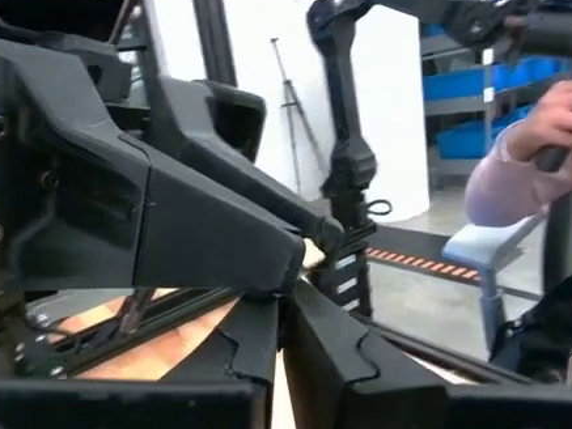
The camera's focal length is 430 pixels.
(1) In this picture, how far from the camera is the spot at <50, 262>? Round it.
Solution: 10 centimeters from the camera.
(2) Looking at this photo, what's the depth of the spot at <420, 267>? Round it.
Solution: Depth: 256 centimeters.
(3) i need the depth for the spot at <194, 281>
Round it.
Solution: Maybe 9 centimeters.
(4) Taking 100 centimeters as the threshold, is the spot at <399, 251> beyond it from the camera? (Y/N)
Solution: Y
